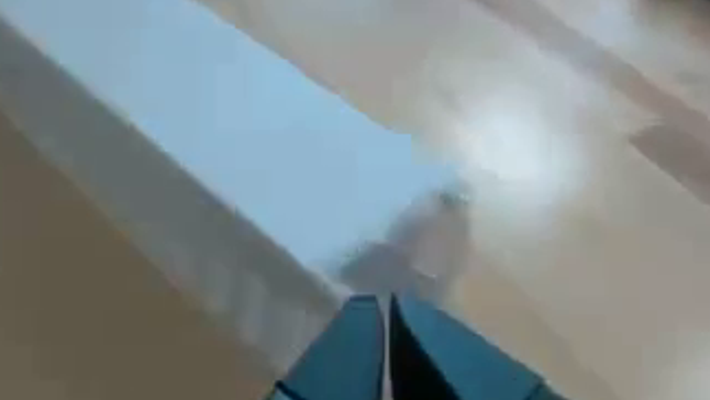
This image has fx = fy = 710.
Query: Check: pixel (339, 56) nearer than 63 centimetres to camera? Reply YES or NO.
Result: YES
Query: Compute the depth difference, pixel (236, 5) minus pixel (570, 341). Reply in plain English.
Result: The depth of pixel (236, 5) exceeds that of pixel (570, 341) by 11.4 centimetres.
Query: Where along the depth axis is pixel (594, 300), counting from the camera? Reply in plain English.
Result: From the look of it, pixel (594, 300) is 20.9 centimetres from the camera.
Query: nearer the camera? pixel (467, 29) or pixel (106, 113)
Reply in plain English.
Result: Of pixel (467, 29) and pixel (106, 113), the lower depth value goes to pixel (106, 113).
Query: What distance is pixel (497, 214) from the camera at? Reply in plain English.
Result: The z-distance from the camera to pixel (497, 214) is 23.1 centimetres.
